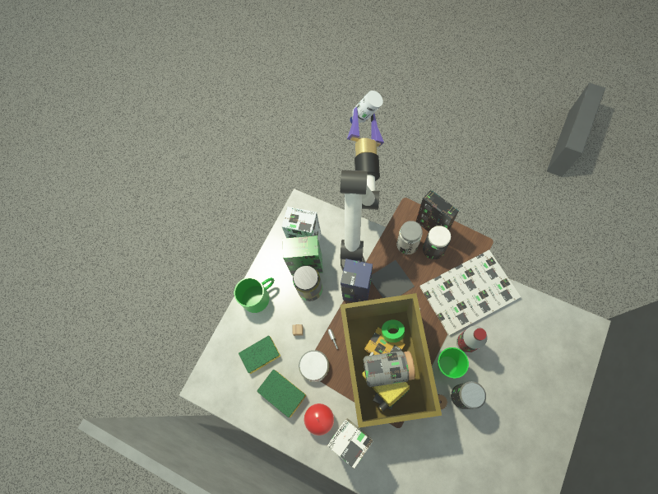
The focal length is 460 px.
The z-distance from the camera to the jar at [409, 237] is 1.29 m.
In this image, the depth of the spot at pixel [508, 256] is roughly 2.25 m.
Relative to the camera, the bottle at [368, 106] sits at a depth of 1.39 m.
From the tile at [391, 281] to the bottle at [368, 106] it is 0.53 m.
